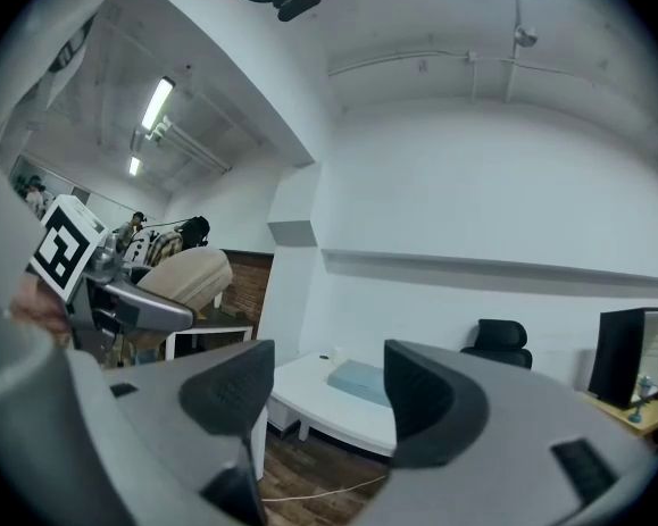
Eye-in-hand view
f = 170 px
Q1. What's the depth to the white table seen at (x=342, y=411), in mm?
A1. 508

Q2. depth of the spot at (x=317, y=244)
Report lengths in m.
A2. 1.173

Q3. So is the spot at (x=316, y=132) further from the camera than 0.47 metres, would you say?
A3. Yes.

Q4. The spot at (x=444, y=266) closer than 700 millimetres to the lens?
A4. No.

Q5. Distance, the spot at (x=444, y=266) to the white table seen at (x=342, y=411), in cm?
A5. 96.9

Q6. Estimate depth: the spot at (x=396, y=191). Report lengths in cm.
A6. 105.0

